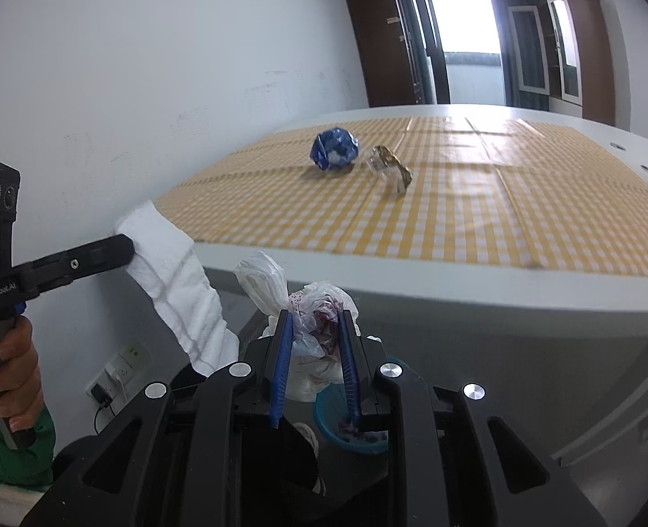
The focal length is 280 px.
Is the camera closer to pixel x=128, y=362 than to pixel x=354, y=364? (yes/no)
No

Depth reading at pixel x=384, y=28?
About 169.6 centimeters

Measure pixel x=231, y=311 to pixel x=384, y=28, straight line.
About 246.1 centimeters

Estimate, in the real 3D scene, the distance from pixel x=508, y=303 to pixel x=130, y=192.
About 83.6 centimeters

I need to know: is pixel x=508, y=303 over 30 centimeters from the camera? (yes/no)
No

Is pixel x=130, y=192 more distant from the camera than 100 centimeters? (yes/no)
No

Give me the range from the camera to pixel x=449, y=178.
About 35.9 centimeters

